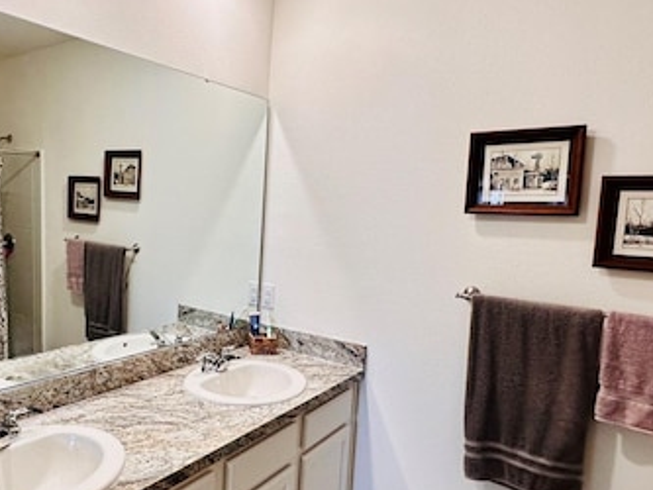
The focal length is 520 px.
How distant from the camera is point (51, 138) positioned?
4.95 feet

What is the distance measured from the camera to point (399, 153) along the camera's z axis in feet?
6.91

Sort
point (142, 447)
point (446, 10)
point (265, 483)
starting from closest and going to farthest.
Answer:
point (142, 447) < point (265, 483) < point (446, 10)

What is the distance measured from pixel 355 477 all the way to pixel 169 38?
190cm

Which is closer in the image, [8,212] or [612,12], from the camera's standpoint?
[8,212]

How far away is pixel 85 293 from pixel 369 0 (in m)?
1.55

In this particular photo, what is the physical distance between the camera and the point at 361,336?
7.24ft

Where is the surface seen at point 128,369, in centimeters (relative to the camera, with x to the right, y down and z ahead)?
(-71, 44, 173)

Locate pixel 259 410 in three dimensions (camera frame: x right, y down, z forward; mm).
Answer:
(-227, 532, 1645)

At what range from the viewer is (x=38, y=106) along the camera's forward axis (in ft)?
4.71

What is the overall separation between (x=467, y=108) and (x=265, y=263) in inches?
40.7

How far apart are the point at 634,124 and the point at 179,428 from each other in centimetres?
161

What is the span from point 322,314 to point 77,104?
4.24ft

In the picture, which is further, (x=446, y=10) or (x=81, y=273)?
(x=446, y=10)

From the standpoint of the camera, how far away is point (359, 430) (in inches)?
87.7

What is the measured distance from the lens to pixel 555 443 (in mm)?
1805

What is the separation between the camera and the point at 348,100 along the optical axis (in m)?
2.19

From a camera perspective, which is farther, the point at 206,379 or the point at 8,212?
the point at 206,379

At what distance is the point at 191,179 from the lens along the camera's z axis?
2.10 metres

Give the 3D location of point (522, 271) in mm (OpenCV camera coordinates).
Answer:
(622, 95, 1931)

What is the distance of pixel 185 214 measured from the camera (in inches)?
81.8

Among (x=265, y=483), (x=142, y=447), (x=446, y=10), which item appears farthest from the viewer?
(x=446, y=10)

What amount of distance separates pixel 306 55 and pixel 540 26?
857 mm
